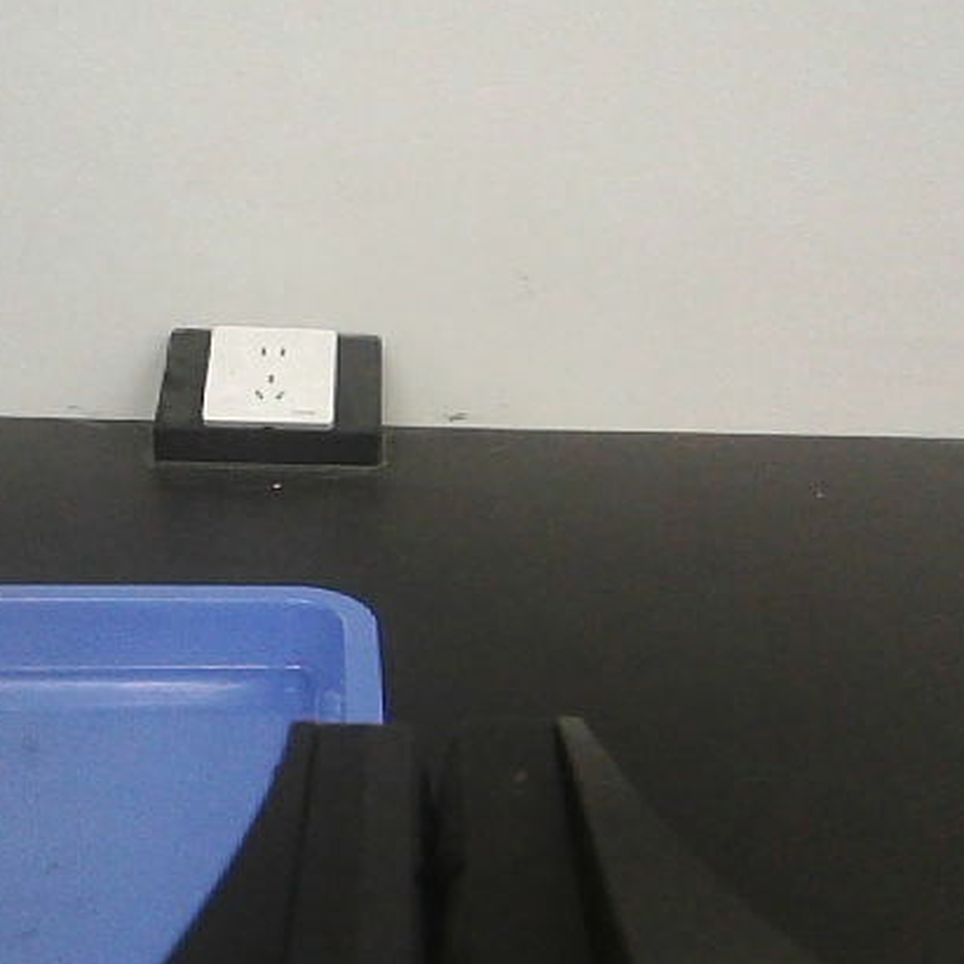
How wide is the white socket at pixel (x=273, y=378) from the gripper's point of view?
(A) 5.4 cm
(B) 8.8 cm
(B)
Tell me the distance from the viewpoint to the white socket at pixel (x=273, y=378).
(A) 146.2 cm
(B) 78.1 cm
(B)
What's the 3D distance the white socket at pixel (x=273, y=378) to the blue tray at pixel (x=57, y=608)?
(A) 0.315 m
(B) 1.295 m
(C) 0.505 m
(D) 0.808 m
(A)
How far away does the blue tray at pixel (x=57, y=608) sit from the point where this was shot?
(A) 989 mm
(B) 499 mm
(B)
